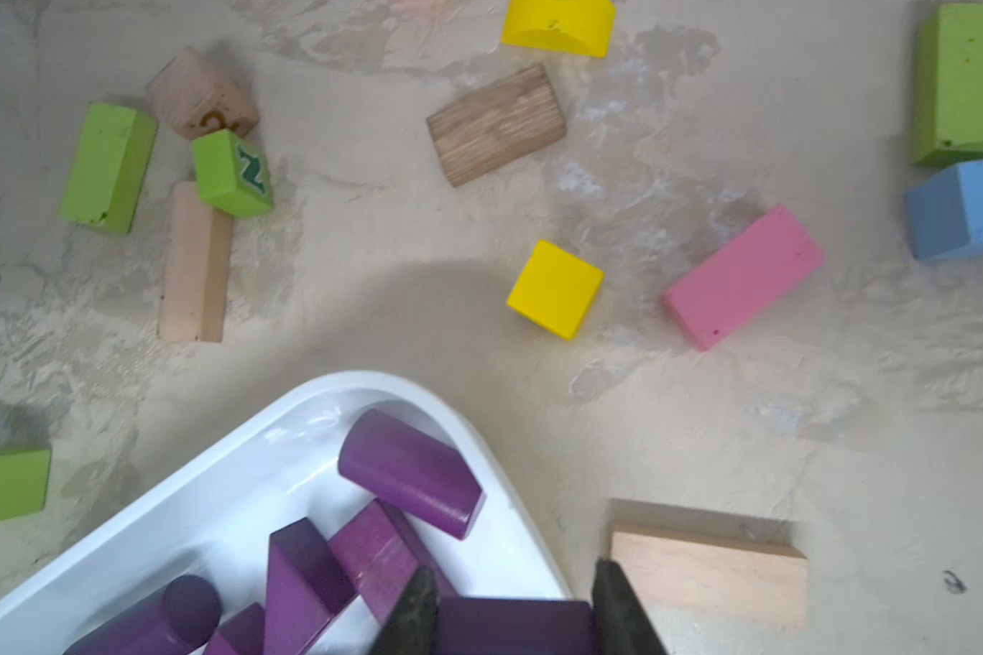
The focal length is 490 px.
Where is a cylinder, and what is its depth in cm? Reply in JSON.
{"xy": [408, 474], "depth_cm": 20.1}
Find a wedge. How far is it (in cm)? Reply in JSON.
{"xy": [298, 585], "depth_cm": 20.3}
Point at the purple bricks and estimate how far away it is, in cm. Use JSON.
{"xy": [139, 644], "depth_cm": 21.0}
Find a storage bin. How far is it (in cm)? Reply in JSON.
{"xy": [250, 436], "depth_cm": 17.8}
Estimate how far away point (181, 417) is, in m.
0.251
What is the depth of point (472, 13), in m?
0.252
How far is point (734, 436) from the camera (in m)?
0.213
